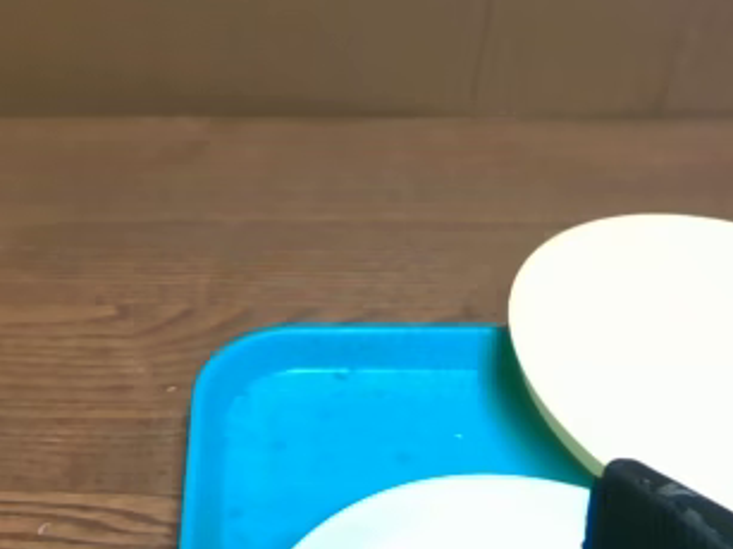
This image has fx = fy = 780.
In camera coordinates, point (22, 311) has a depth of 0.37m.
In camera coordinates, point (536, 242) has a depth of 0.47m.
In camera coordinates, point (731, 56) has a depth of 0.63m.
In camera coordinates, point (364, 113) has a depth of 0.62m.
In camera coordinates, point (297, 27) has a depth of 0.57m.
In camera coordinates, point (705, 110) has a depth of 0.65m.
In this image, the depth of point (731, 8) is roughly 0.60m.
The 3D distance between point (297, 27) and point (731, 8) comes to 0.31m.
